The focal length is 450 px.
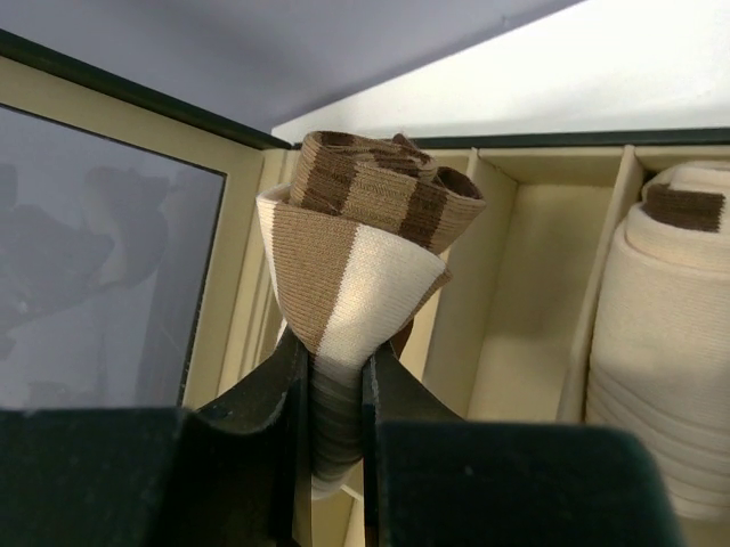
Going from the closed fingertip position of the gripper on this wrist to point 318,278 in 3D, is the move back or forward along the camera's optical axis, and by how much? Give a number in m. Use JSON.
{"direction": "back", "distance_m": 0.040}

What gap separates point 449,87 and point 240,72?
150 mm

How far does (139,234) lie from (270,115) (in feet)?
0.494

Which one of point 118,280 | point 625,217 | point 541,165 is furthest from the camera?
point 118,280

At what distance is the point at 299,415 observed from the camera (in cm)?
7.3

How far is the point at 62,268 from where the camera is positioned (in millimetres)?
242

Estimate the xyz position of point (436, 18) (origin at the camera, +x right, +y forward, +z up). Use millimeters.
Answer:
(40, 245, 143)

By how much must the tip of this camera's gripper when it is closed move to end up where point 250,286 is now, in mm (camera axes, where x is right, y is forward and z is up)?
(-64, 128, 11)

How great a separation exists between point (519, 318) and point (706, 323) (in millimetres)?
90

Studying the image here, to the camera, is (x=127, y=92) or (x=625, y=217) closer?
(x=625, y=217)

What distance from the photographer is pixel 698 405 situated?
0.405 ft

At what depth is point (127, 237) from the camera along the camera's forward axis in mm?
262

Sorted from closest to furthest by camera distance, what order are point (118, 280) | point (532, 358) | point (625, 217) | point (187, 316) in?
point (625, 217), point (532, 358), point (118, 280), point (187, 316)

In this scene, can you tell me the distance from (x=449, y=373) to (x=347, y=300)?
0.108 metres

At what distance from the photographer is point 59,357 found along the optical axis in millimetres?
246

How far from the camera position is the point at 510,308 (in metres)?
0.209

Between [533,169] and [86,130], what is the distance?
21.8cm

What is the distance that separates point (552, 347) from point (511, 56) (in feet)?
0.496

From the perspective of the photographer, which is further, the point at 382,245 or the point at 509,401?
the point at 509,401

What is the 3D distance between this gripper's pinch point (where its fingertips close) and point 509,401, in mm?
98

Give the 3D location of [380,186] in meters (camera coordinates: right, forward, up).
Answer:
(0.004, 0.108, 0.022)

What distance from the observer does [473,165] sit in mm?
186

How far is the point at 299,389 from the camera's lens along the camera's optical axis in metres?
0.088

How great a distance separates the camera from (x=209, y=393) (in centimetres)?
28.5

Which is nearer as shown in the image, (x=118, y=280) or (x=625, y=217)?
(x=625, y=217)

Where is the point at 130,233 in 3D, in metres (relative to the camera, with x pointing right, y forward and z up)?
(-0.138, 0.262, 0.026)

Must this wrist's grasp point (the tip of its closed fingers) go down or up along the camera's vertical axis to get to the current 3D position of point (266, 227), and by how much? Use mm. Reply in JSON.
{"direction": "up", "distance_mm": 30}
